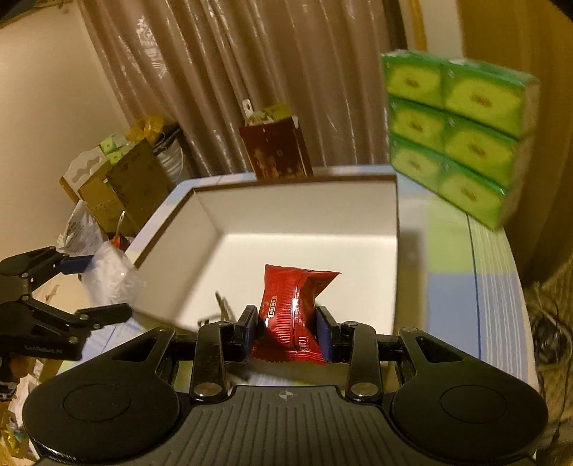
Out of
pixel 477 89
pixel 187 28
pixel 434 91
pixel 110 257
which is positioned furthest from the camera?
pixel 187 28

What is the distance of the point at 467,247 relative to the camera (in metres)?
0.33

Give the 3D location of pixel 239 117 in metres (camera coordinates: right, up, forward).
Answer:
(-0.229, 0.648, 1.223)

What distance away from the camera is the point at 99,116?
121.6 cm

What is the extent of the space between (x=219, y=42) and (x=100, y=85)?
0.89 m

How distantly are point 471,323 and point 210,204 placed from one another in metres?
0.44

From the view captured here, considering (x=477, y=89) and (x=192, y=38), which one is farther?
(x=192, y=38)

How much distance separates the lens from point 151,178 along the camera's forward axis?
117.1 centimetres

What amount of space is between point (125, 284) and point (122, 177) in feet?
3.49

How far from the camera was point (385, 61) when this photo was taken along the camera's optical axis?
37.2 centimetres

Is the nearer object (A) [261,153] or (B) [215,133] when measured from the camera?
(A) [261,153]

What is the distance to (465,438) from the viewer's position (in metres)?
0.03

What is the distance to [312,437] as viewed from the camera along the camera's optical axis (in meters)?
0.04

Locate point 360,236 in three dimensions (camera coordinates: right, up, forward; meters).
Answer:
(0.120, 0.015, 0.409)

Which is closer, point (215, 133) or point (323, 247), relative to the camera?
point (323, 247)

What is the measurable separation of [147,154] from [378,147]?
3.901 feet

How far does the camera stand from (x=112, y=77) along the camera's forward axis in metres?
1.12

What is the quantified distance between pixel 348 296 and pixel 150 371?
12.29 inches

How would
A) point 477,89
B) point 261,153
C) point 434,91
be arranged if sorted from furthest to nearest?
point 261,153, point 434,91, point 477,89

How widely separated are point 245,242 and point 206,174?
1.18 m

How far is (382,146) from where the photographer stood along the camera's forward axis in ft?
4.18

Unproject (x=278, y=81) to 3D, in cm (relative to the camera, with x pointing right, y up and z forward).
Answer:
(-2.7, 77.9, 110.0)

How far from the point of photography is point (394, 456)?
35 mm
